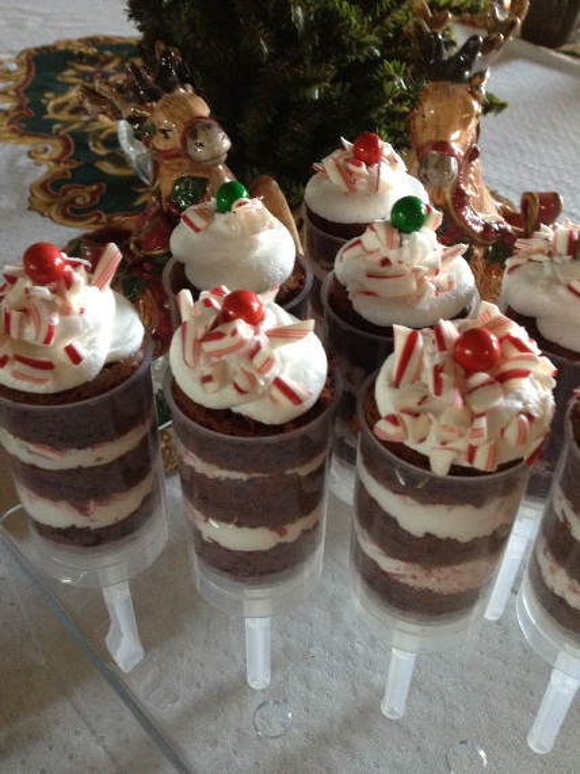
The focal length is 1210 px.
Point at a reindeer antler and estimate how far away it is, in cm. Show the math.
Location: (134, 90)
Edges: (88, 110), (183, 68)
Span in the image = √((183 − 88)² + (110 − 68)²) = 104 px
True span ≈ 4.2 cm
Distance = focal length × true span ÷ span in the image = 1210 × 4.2 ÷ 104 = 48.9 cm
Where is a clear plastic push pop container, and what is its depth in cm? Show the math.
Location: (423, 552)
Edges: (374, 376), (401, 715)
Span in the image = √((401 − 374)² + (715 − 376)²) = 340 px
True span ≈ 10.8 cm
Distance = focal length × true span ÷ span in the image = 1210 × 10.8 ÷ 340 = 38.4 cm
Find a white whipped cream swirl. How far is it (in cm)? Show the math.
Location: (466, 396)
Edges: (376, 391), (553, 401)
Span in the image = √((553 − 376)² + (401 − 391)²) = 177 px
True span ≈ 5.3 cm
Distance = focal length × true span ÷ span in the image = 1210 × 5.3 ÷ 177 = 36.2 cm
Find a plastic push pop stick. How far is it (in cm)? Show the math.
Location: (512, 560)
Edges: (489, 620), (533, 507)
Span in the image = √((533 − 489)² + (620 − 507)²) = 121 px
True span ≈ 4.7 cm
Distance = focal length × true span ÷ span in the image = 1210 × 4.7 ÷ 121 = 47.0 cm
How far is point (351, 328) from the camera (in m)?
0.43
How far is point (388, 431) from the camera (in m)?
0.36
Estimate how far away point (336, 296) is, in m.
0.44
